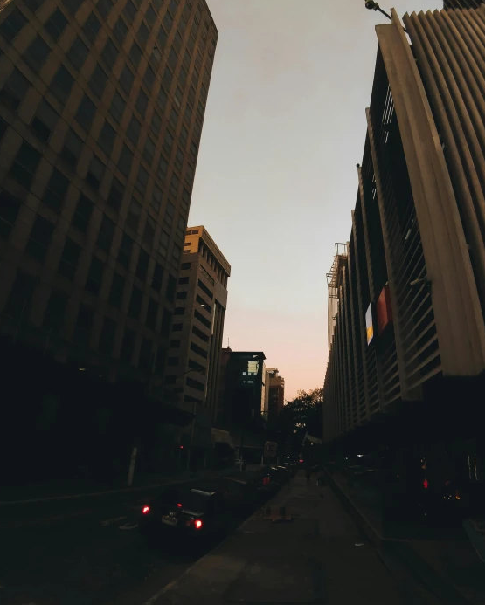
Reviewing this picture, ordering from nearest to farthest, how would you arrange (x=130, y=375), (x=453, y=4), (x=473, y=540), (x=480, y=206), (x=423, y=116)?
(x=473, y=540), (x=480, y=206), (x=423, y=116), (x=453, y=4), (x=130, y=375)

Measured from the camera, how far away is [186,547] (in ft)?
31.2

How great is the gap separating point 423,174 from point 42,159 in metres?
24.7

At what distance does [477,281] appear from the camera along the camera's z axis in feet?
33.8

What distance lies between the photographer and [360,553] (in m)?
9.69

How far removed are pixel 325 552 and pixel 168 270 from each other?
35.4 metres

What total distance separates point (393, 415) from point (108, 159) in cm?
3066

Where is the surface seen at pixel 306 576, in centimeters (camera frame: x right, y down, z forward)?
(136, 586, 768)

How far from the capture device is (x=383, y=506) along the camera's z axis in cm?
1659

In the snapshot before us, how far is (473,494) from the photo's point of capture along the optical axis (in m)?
15.6

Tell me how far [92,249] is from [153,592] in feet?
89.5

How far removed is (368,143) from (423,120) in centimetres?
944

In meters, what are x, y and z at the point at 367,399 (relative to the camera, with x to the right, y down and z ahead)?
(7.78, 6.04, 22.38)

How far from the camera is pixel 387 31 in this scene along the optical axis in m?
15.9

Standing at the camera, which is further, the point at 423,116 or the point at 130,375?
the point at 130,375

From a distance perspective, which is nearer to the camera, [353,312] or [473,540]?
[473,540]

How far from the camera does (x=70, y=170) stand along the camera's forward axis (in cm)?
2767

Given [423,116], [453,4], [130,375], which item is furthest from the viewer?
[130,375]

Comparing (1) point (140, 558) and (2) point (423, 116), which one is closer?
(1) point (140, 558)

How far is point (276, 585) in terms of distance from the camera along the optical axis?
278 inches

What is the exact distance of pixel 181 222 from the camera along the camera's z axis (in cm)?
4484

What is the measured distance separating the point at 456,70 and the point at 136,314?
3086 cm

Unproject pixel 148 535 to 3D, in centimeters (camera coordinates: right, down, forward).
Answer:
(-248, 618, 954)
